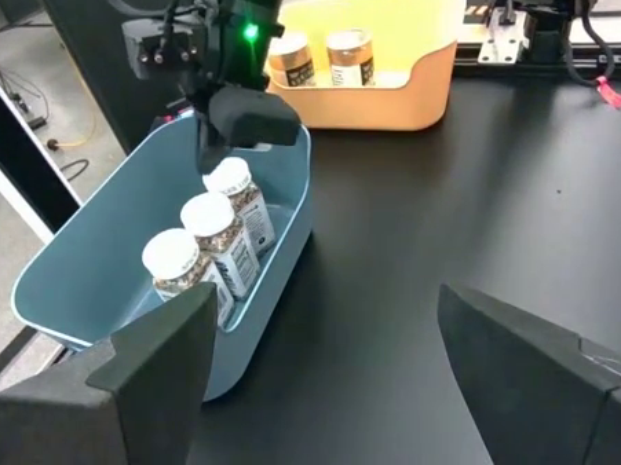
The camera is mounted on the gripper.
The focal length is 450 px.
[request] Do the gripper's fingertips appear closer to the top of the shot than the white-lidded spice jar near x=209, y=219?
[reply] no
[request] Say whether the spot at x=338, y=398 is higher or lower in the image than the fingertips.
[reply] lower
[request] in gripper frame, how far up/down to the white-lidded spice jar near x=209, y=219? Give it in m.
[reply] down 0.075 metres
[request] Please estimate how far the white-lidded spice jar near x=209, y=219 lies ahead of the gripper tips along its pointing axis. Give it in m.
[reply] 0.268 metres
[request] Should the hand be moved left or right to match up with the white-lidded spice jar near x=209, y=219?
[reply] left
